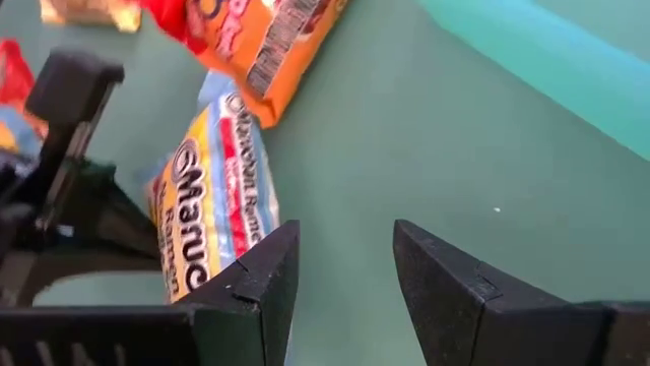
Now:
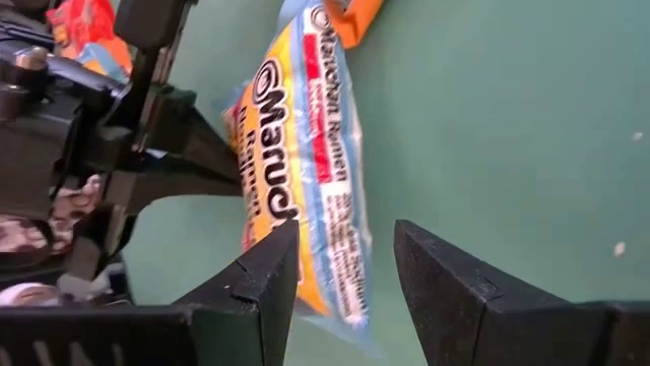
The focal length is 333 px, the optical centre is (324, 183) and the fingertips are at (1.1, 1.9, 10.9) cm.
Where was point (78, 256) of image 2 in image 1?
out of view
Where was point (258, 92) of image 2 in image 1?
[177, 169]
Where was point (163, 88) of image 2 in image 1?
[77, 163]
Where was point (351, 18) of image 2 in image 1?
[269, 102]
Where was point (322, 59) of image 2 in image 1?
[238, 139]
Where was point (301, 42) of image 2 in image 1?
[217, 125]
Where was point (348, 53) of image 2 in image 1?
[265, 132]
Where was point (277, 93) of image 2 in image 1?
[194, 172]
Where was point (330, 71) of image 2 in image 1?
[246, 150]
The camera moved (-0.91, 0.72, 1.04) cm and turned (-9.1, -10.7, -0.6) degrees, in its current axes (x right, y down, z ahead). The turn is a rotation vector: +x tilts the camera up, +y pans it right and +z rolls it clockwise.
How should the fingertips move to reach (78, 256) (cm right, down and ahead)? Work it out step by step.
In image 1: out of view, so can't triangulate
Estimated depth ≈ 21.3 cm
Right of the camera ≈ -15.9 cm
Down from the camera ≈ 4.7 cm
From the fingertips = (right, down, depth) − fingertips = (-15.9, 4.7, 21.3) − (1.1, 1.9, 10.9) = (-17.0, 2.8, 10.4) cm
Between the fingers? no
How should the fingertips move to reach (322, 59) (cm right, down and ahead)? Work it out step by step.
In image 1: (238, 139)
Lens distortion: small
Corrected for the turn = (238, 139) rotated by (9.1, 10.7, 0.6) degrees = (301, 85)
Shift in y = 85 − 59 = 26 px
Pixels from centre = 85 − 183 = -98 px
Depth = (focal length × move down − pixels from centre × move ahead) ÷ shift = (333 × 0.72 − (-98) × 1.04) ÷ 26 = (239.76 − (-101.92)) ÷ 26 = 341.68 ÷ 26 = 13.1 cm
Right of the camera = (x − centre x) × depth ÷ focal length = (322 − 324) × 13.1 ÷ 333 = -0.1 cm
Down from the camera = (y − centre y) × depth ÷ focal length = (59 − 183) × 13.1 ÷ 333 = -4.9 cm
From the fingertips = (right, down, depth) − fingertips = (-0.1, -4.9, 13.1) − (1.1, 1.9, 10.9) = (-1.2, -6.8, 2.2) cm
Between the fingers? no
